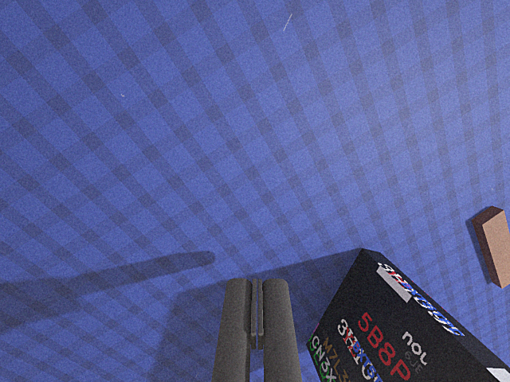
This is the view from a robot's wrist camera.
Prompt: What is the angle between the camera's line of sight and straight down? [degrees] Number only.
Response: 24

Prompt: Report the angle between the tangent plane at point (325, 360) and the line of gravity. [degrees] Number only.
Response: 0

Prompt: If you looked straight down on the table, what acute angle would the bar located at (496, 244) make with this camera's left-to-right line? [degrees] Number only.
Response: 53

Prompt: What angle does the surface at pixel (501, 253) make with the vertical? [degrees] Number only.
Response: 90

